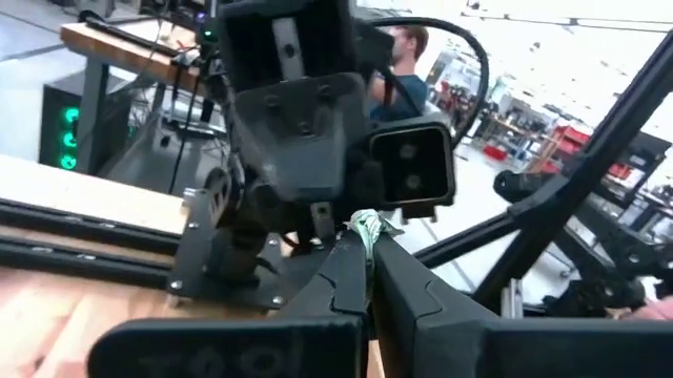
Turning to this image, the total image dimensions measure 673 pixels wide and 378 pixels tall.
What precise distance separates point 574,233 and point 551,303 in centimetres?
15.2

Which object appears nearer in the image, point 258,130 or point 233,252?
point 258,130

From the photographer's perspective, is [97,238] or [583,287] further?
[583,287]

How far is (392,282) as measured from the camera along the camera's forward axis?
7.3cm

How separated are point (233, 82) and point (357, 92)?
57mm

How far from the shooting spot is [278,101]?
149 mm

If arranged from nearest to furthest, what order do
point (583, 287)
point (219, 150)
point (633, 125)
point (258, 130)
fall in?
point (258, 130) → point (633, 125) → point (583, 287) → point (219, 150)

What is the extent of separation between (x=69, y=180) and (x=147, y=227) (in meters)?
0.148

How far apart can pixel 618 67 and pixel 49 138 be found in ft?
18.321

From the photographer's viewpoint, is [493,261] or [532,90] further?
[532,90]

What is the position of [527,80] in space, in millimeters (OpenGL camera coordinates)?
(2549, 1506, -4561)

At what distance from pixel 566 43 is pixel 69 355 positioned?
215.80 inches

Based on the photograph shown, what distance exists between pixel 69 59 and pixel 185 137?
6.150 feet

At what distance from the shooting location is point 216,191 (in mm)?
354

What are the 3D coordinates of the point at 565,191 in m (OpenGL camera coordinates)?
(0.277, 0.000, -0.412)

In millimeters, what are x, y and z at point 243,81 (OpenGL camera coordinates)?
(-44, 52, -159)

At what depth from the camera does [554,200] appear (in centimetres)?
41.6

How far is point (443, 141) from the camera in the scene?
18.5cm

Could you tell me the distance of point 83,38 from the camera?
1.103 meters

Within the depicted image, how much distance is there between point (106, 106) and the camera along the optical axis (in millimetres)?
1364

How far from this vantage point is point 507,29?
4.537m

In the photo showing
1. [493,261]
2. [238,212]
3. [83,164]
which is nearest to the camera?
[238,212]

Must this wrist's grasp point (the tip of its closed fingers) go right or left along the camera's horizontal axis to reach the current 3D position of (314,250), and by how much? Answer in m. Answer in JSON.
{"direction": "left", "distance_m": 0.023}

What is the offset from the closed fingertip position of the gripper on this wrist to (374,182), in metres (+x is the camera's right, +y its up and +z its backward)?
(0.010, 0.024, -0.079)

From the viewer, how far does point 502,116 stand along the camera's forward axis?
4.737m

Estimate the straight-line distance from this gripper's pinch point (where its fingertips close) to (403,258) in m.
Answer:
0.026

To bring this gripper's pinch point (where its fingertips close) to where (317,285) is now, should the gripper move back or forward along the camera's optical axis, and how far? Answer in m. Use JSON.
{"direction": "back", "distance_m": 0.039}
